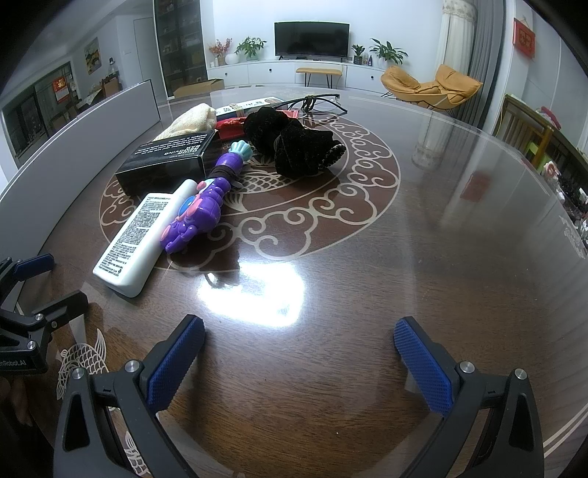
> Along the viewing direction, how far away is the spot at (431, 320)?
Around 11.3 cm.
> Compute the norm of the vector from the spot at (455, 154) to the spot at (332, 291).
Around 29.3 cm.
> For this image, determine the depth of the white bottle.
Around 12.8 cm.
> Find the black box. Give the pixel, then the depth in cm.
(165, 162), 16.2 cm
> whats closer to the camera the red packet or the spot at (294, 304)
The spot at (294, 304).
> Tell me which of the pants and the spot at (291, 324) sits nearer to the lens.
No pants in this image.
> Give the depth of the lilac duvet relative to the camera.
No lilac duvet in view.
> Give the pixel coordinates of the purple toy wand.
(200, 209)
